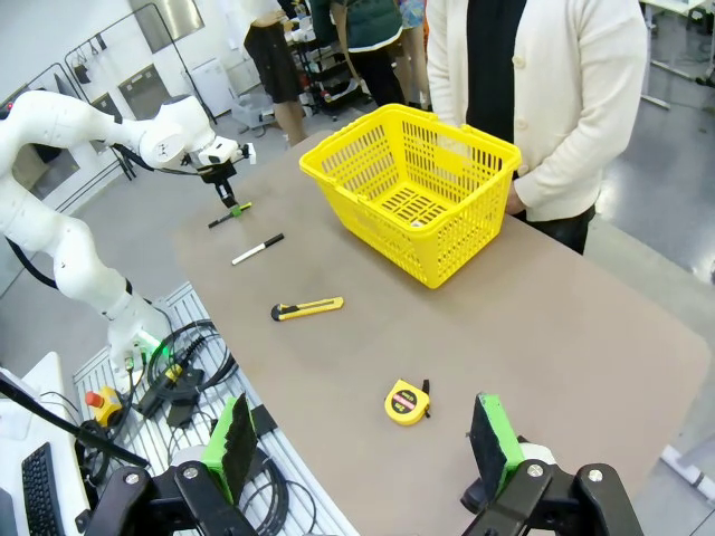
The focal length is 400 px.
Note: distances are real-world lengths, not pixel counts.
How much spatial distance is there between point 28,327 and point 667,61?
6.12 meters

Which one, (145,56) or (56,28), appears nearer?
(56,28)

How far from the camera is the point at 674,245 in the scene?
1602 millimetres

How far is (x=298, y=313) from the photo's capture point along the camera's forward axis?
0.75m

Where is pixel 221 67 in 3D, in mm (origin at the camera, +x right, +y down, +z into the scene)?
(-1411, -2190, 3665)

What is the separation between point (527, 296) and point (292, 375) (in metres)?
0.43

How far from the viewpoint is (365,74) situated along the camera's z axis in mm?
2009

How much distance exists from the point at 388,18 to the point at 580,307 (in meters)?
1.72

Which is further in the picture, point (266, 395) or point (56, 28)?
point (56, 28)

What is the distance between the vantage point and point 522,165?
0.76 m

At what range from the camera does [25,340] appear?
246.1 centimetres

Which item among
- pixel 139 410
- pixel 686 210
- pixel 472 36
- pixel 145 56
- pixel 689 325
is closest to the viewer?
pixel 472 36

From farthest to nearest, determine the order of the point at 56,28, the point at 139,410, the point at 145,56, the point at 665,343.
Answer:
the point at 145,56 → the point at 56,28 → the point at 139,410 → the point at 665,343

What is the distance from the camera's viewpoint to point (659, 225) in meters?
1.70

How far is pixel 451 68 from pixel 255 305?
63.9 cm

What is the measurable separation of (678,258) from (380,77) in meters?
1.83

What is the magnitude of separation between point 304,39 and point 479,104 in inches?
103.05

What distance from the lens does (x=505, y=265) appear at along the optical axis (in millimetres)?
710

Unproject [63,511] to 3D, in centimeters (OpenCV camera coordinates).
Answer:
(-69.3, 54.9, 65.5)

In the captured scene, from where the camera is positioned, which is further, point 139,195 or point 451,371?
point 139,195

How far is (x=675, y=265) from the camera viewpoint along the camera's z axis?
1.54m

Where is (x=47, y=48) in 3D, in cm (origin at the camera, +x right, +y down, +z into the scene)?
(-296.6, -219.9, 258.3)

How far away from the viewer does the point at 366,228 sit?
0.74 metres
